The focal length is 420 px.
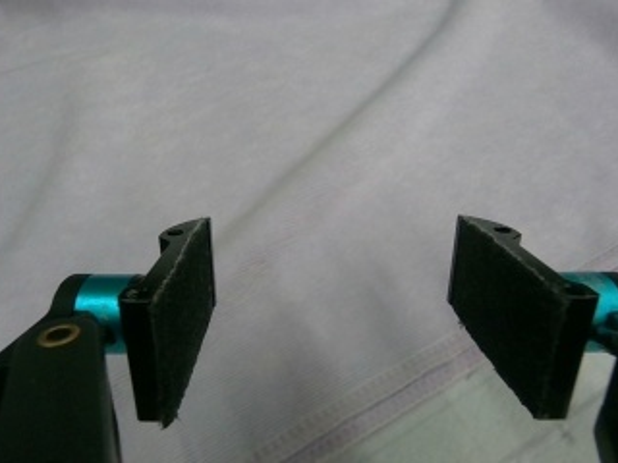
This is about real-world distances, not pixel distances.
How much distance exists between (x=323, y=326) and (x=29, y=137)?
0.183 meters

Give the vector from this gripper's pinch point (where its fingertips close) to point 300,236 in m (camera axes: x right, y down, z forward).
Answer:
(-0.007, -0.005, 0.053)

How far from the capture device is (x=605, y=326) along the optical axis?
7.6 centimetres

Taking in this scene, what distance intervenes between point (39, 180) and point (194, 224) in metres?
0.138

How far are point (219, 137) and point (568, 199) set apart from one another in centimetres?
15.3

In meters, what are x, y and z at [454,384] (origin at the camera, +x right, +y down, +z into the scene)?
(0.045, 0.048, 0.132)

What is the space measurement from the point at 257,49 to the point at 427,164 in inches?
4.97

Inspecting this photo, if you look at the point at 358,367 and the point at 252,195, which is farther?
the point at 252,195

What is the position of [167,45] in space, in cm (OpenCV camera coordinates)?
(-8.7, -11.4, 25.2)

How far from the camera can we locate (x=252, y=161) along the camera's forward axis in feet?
0.626

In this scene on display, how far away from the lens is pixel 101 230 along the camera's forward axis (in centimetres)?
17.3

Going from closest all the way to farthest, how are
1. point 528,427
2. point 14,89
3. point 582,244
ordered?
point 528,427 → point 582,244 → point 14,89

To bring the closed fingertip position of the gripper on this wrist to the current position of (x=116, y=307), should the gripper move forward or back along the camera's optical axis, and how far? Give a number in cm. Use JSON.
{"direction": "back", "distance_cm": 3.9}

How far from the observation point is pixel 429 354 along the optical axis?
0.138 meters

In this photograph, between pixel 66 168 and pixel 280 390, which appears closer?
pixel 280 390

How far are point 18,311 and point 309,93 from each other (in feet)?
0.533

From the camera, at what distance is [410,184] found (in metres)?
0.178

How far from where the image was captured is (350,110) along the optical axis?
0.206 meters

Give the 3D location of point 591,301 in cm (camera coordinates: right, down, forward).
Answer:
(4.5, 1.1, 6.9)

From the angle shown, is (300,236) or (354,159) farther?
(354,159)

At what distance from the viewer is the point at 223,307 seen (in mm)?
150

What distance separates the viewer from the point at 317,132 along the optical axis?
19.9 cm

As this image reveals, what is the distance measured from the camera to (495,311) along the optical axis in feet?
0.289

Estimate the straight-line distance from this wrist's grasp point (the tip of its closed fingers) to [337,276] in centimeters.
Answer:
4.4

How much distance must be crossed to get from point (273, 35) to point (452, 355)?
0.671ft

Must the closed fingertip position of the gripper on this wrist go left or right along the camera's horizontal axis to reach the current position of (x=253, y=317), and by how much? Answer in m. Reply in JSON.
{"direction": "left", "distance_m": 0.023}

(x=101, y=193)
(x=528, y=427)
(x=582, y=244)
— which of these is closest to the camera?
(x=528, y=427)
